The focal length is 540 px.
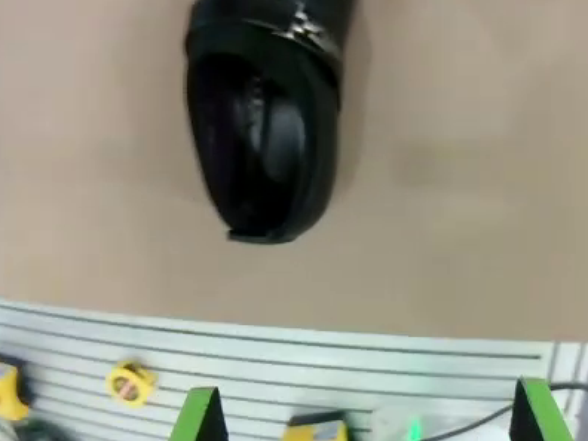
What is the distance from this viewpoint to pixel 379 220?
37.0 cm

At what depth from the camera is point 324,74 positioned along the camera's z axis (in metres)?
0.279

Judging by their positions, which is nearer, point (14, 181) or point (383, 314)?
point (383, 314)

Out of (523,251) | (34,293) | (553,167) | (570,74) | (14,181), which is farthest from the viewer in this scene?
(34,293)

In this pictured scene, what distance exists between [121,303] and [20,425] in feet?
1.625

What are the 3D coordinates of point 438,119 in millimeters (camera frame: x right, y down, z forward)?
(92, -66, 335)

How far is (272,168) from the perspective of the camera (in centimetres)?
30.5

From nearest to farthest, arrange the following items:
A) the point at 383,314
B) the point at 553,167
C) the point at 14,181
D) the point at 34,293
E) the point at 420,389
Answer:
the point at 553,167 < the point at 383,314 < the point at 14,181 < the point at 34,293 < the point at 420,389

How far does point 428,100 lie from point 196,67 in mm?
152

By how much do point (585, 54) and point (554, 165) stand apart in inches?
3.04

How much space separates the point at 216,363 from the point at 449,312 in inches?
13.21

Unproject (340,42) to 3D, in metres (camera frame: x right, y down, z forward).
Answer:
(0.025, -0.102, 0.296)

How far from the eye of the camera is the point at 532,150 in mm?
326

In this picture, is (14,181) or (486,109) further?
(14,181)

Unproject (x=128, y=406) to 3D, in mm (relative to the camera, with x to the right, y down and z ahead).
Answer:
(-233, 251, 692)

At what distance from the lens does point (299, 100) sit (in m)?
0.272

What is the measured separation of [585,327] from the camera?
0.360 metres

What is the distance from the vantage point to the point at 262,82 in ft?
0.995

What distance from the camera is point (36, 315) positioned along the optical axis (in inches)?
26.58

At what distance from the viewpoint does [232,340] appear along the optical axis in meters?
0.606

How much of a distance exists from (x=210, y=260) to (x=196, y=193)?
0.054 m

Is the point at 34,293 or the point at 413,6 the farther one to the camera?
the point at 34,293

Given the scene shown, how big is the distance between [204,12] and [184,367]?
0.480 metres
